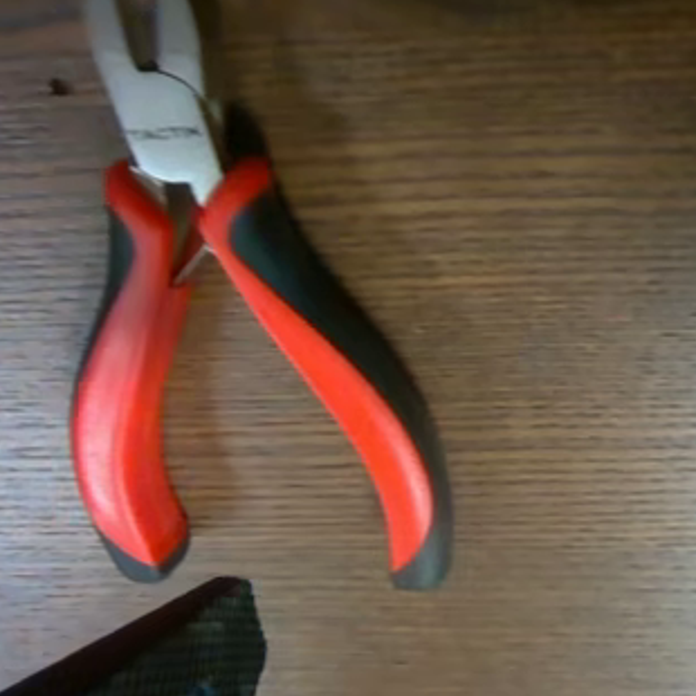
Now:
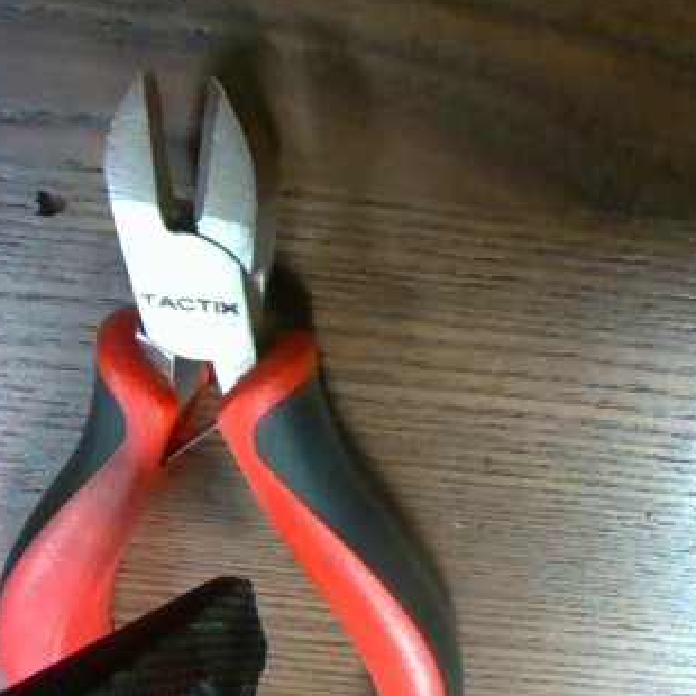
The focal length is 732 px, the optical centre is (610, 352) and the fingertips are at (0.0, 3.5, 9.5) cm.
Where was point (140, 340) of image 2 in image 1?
[134, 172]
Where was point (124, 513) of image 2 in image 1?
[149, 333]
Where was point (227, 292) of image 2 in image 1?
[189, 118]
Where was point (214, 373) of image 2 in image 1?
[194, 195]
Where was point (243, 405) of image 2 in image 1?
[219, 212]
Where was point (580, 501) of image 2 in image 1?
[514, 292]
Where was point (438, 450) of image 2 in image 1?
[389, 259]
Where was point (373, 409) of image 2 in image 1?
[331, 230]
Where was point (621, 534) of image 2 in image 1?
[556, 319]
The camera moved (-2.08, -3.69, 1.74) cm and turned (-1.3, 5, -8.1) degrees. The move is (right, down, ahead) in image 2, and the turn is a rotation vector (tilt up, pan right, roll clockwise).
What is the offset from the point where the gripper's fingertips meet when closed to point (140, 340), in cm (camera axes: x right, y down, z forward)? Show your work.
Match in image 1: (134, 172)
Lens distortion: small
Corrected for the turn = (134, 172) rotated by (1.3, -5, 8.1) degrees = (68, 68)
Disparity in y = 68 - 340 = -272 px
Pixels from centre = 68 - 352 = -284 px
Depth = (focal length · move down - pixels from centre · move ahead) / disparity = (732 · (-3.69) - (-284) · 1.74) / (-272) = (-2701.08 - (-494.16)) / (-272) = -2206.92 / (-272) = 8.1 cm
Right of the camera = (x - centre x) · depth / focal length = (140 - 610) · 8.1 / 732 = -5.2 cm
Down from the camera = (y - centre y) · depth / focal length = (340 - 352) · 8.1 / 732 = -0.1 cm
From the fingertips = (right, down, depth) - fingertips = (-5.2, -0.1, 8.1) - (0.0, 3.5, 9.5) = (-5.2, -3.6, -1.4) cm
Between the fingers? no
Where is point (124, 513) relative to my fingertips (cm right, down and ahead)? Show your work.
Match in image 1: (149, 333)
Lens distortion: small
Corrected for the turn = (149, 333) rotated by (1.3, -5, 8.1) degrees = (63, 241)
Disparity in y = 241 - 513 = -272 px
Pixels from centre = 241 - 352 = -111 px
Depth = (focal length · move down - pixels from centre · move ahead) / disparity = (732 · (-3.69) - (-111) · 1.74) / (-272) = (-2701.08 - (-193.14)) / (-272) = -2507.94 / (-272) = 9.2 cm
Right of the camera = (x - centre x) · depth / focal length = (124 - 610) · 9.2 / 732 = -6.1 cm
Down from the camera = (y - centre y) · depth / focal length = (513 - 352) · 9.2 / 732 = 2.0 cm
From the fingertips = (right, down, depth) - fingertips = (-6.1, 2.0, 9.2) - (0.0, 3.5, 9.5) = (-6.1, -1.5, -0.3) cm
Between the fingers? no
